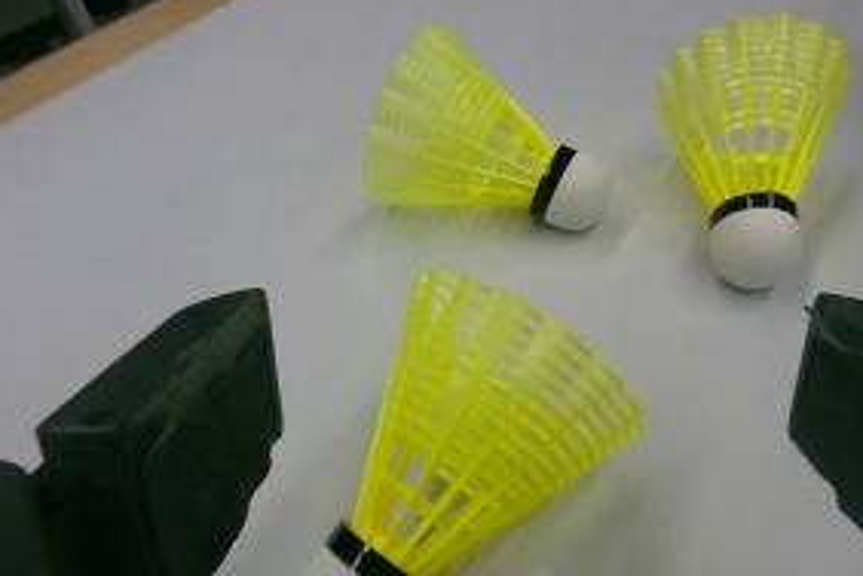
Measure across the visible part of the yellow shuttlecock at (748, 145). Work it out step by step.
Physical size ≈ 4.9 cm
Opposite edges: (666, 122), (808, 162)
Apparent size = sqrt((808 - 666)^2 + (162 - 122)^2) = 148 px
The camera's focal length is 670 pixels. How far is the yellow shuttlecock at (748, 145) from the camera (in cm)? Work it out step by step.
Distance from the camera = focal length * physical size / apparent size = 670 * 4.9 / 148 = 22.2 cm
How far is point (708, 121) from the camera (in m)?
0.216
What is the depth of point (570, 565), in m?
0.160
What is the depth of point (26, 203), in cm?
27.4
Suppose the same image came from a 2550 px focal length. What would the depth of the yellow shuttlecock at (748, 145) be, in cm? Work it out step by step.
Distance from the camera = focal length * physical size / apparent size = 2550 * 4.9 / 148 = 84.4 cm
